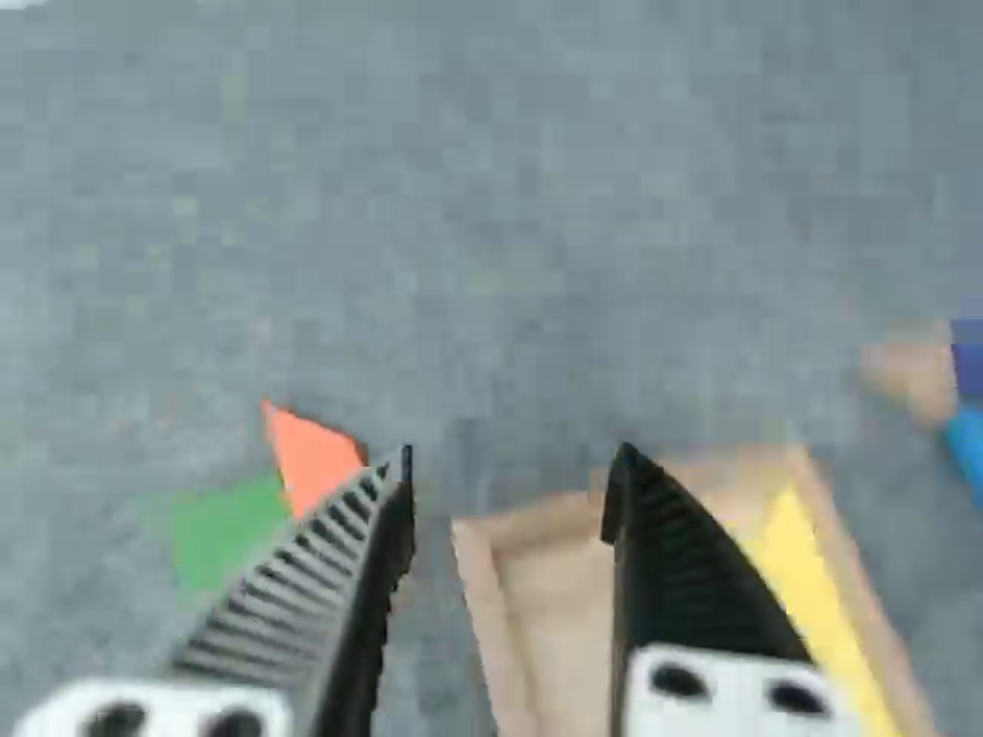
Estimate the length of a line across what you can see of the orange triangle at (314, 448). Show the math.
Actual span ≈ 2.5 cm
Edges: (276, 461), (351, 437)
Span in pixels = sqrt((351 - 276)^2 + (461 - 437)^2) = 79 px
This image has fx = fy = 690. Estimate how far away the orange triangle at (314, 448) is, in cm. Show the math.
Distance from the camera = focal length * actual span / span in pixels = 690 * 2.5 / 79 = 21.8 cm
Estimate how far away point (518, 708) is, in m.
0.196
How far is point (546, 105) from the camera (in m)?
0.293
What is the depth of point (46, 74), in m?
0.308
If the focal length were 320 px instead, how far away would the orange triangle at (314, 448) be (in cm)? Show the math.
Distance from the camera = focal length * actual span / span in pixels = 320 * 2.5 / 79 = 10.1 cm
